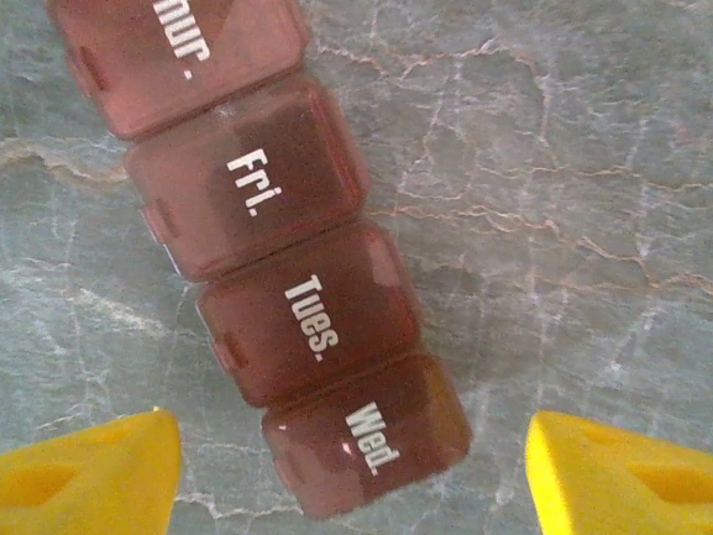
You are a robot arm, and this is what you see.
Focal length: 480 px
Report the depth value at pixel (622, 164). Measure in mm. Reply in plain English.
In camera coordinates, pixel (622, 164) has a depth of 115 millimetres.

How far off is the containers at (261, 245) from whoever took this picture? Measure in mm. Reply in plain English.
From the lens, the containers at (261, 245) is about 93 millimetres away.

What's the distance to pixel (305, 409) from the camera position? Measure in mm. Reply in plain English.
Pixel (305, 409) has a depth from the camera of 101 millimetres.

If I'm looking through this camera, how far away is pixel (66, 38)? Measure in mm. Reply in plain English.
The estimated depth of pixel (66, 38) from the camera is 81 millimetres.

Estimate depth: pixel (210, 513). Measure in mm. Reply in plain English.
The estimated depth of pixel (210, 513) from the camera is 126 millimetres.

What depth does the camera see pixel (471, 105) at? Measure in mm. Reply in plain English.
Measured from the camera, pixel (471, 105) is 109 millimetres away.

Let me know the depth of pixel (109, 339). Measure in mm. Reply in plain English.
Seen from the camera, pixel (109, 339) lies at a depth of 114 millimetres.

